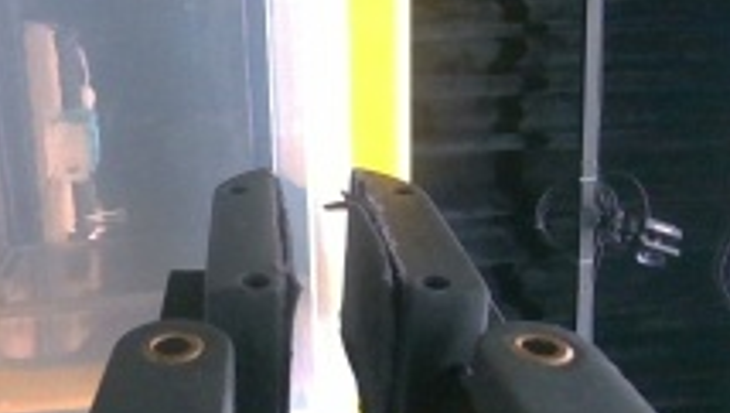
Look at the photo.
How far away from the viewer does the point at column 479, row 158 sit? Answer in metres.
1.98
Estimate depth: the point at column 530, row 148. Answer in metres.
2.01
From this vantage point, how far off is the point at column 567, row 52? Answer in metres.
2.02
Please determine how far apart the point at column 608, row 165 and the point at column 479, row 158 are. Answer in metres.
0.36
I need the actual distance from the point at column 567, row 52 to the point at column 680, row 343, not the on-screen one. Answer in metres.
0.86
Looking at this photo, what's the depth of the point at column 680, row 343? Answer in metres.
2.18
